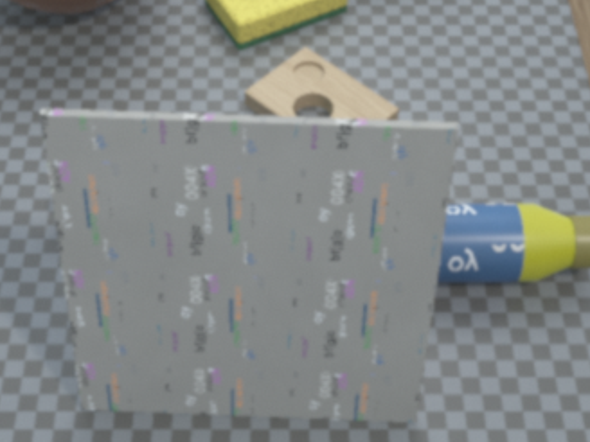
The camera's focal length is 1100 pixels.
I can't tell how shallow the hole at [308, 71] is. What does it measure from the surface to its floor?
4mm.
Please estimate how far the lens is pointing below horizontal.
53 deg.
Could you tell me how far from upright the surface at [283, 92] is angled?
90 deg.
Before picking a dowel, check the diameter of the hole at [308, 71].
21mm.
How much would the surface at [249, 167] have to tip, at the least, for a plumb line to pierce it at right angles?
77 deg.
